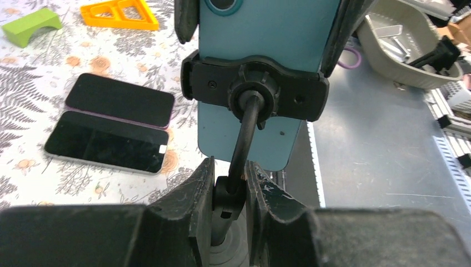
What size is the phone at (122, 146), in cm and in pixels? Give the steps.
True size ≈ 14.4 cm
Edge pixels: (53, 131), (163, 155)
Size in pixels = √((163 − 53)² + (155 − 131)²) = 113 px
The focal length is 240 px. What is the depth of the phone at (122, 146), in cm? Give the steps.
Depth = focal length × true size / size in pixels = 240 × 14.4 / 113 = 30.6 cm
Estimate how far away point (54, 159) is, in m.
0.301
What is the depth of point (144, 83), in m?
0.403
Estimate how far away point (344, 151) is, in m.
0.454
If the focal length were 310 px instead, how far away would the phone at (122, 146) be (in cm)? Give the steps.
Depth = focal length × true size / size in pixels = 310 × 14.4 / 113 = 39.5 cm
